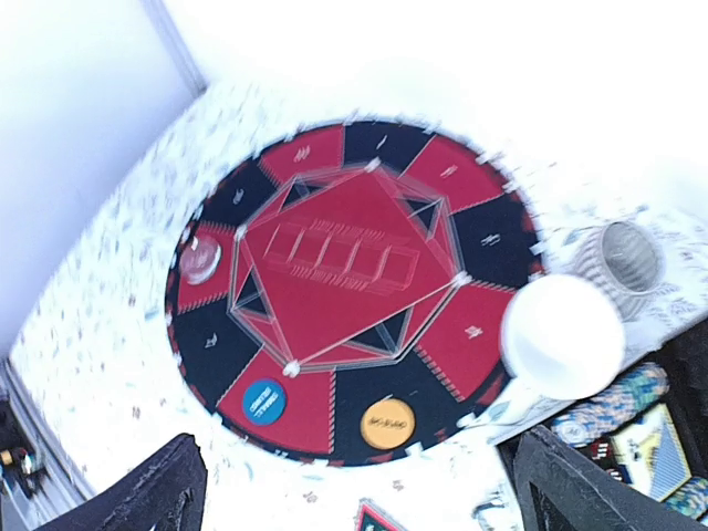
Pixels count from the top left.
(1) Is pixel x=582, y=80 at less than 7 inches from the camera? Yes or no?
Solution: no
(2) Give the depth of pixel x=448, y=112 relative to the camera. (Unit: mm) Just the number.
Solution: 514
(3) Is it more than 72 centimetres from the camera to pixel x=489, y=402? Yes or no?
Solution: no
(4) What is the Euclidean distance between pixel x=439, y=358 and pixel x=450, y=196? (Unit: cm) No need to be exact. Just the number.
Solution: 21
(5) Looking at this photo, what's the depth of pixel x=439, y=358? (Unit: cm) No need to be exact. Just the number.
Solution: 37
